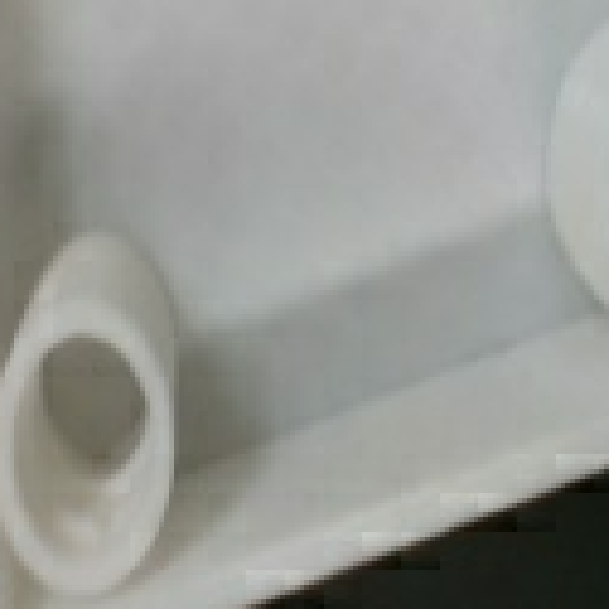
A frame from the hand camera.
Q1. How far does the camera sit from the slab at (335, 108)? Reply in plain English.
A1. Judging by eye, the slab at (335, 108) is 6 inches from the camera.

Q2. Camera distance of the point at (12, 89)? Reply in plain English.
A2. The z-distance from the camera to the point at (12, 89) is 6 inches.

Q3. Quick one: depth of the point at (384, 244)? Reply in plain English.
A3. The camera sees the point at (384, 244) at a depth of 7 inches.

